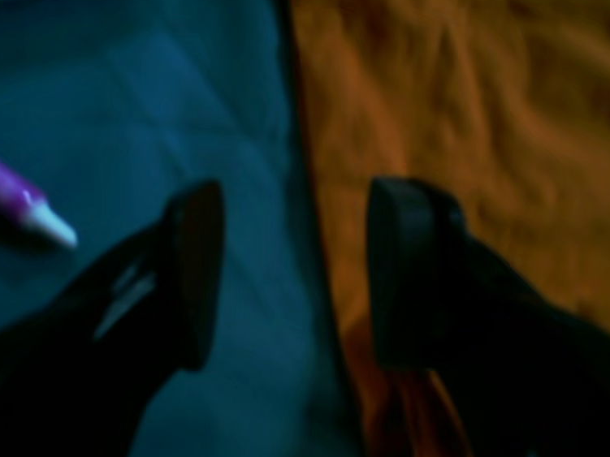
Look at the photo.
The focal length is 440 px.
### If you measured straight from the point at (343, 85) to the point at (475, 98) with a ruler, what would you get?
About 6.7 cm

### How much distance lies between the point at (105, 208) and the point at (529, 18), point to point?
About 22.4 cm

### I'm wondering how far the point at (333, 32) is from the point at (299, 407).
About 16.8 cm

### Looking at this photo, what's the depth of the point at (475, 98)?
About 21.7 cm

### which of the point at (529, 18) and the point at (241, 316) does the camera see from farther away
The point at (529, 18)

